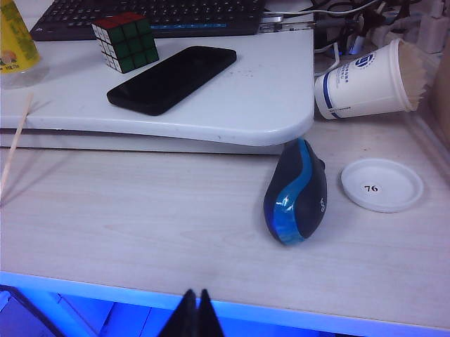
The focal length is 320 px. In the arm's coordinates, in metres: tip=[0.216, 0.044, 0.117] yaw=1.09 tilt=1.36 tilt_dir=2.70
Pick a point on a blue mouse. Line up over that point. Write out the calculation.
Blue mouse: at (295, 192)
Spot straight below the gripper: below the picture
Error right in the picture ≈ 0.049 m
Error up in the picture ≈ 0.108 m
Picture right, in the arm's axes = (cos(yaw), sin(yaw)) = (cos(1.09), sin(1.09)) = (0.462, 0.887)
Picture up, in the arm's axes = (-sin(yaw), cos(yaw)) = (-0.887, 0.462)
Move = error right · picture right + error up · picture up = 0.049 · (0.462, 0.887) + 0.108 · (-0.887, 0.462) = (-0.073, 0.093) m
Target = tip + move = (0.216, 0.044) + (-0.073, 0.093) = (0.143, 0.137) m
Length of the move = √((-0.073)² + 0.093²) = 0.118 m
Lined up before the move (within 0.02 m)? 0.118 ≥ 0.02, so no
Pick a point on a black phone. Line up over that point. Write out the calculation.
Black phone: at (173, 78)
Spot straight below the gripper: below the picture
Error right in the picture ≈ -0.061 m
Error up in the picture ≈ 0.288 m
Picture right, in the arm's axes = (cos(yaw), sin(yaw)) = (cos(1.09), sin(1.09)) = (0.462, 0.887)
Picture up, in the arm's axes = (-sin(yaw), cos(yaw)) = (-0.887, 0.462)
Move = error right · picture right + error up · picture up = -0.061 · (0.462, 0.887) + 0.288 · (-0.887, 0.462) = (-0.284, 0.079) m
Target = tip + move = (0.216, 0.044) + (-0.284, 0.079) = (-0.068, 0.123) m
Length of the move = √((-0.284)² + 0.079²) = 0.295 m
Lined up before the move (within 0.02 m)? 0.295 ≥ 0.02, so no
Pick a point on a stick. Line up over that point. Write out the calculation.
Stick: at (13, 147)
Spot straight below the gripper: below the picture
Error right in the picture ≈ -0.251 m
Error up in the picture ≈ 0.243 m
Picture right, in the arm's axes = (cos(yaw), sin(yaw)) = (cos(1.09), sin(1.09)) = (0.462, 0.887)
Picture up, in the arm's axes = (-sin(yaw), cos(yaw)) = (-0.887, 0.462)
Move = error right · picture right + error up · picture up = -0.251 · (0.462, 0.887) + 0.243 · (-0.887, 0.462) = (-0.332, -0.110) m
Target = tip + move = (0.216, 0.044) + (-0.332, -0.110) = (-0.116, -0.066) m
Length of the move = √((-0.332)² + (-0.110)²) = 0.350 m
Lined up before the move (within 0.02 m)? 0.350 ≥ 0.02, so no
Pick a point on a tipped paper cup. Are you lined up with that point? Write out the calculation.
Tipped paper cup: at (369, 80)
Spot straight below the gripper: below the picture
Error right in the picture ≈ 0.136 m
Error up in the picture ≈ 0.231 m
Picture right, in the arm's axes = (cos(yaw), sin(yaw)) = (cos(1.09), sin(1.09)) = (0.462, 0.887)
Picture up, in the arm's axes = (-sin(yaw), cos(yaw)) = (-0.887, 0.462)
Move = error right · picture right + error up · picture up = 0.136 · (0.462, 0.887) + 0.231 · (-0.887, 0.462) = (-0.142, 0.227) m
Target = tip + move = (0.216, 0.044) + (-0.142, 0.227) = (0.074, 0.271) m
Length of the move = √((-0.142)² + 0.227²) = 0.268 m
Lined up (within 0.02 m)? 0.268 ≥ 0.02, so no
